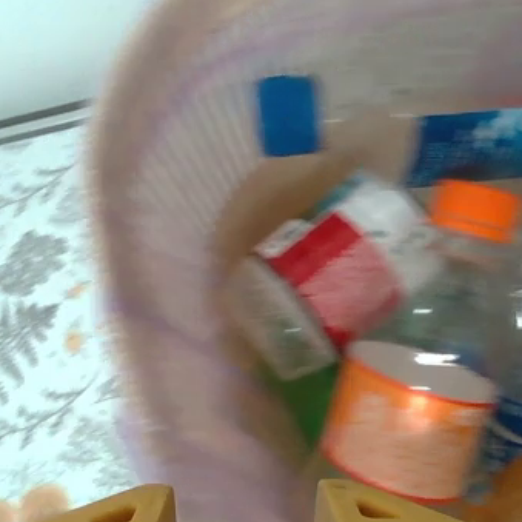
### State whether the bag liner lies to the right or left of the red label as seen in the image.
left

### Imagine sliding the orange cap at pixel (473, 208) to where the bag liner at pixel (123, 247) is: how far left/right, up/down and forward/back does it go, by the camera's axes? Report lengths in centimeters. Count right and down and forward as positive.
-11.5, 1.6, -3.7

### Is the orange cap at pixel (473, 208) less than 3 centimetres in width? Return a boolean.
True

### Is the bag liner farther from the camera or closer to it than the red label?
closer

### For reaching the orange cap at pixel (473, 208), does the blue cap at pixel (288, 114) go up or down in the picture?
down

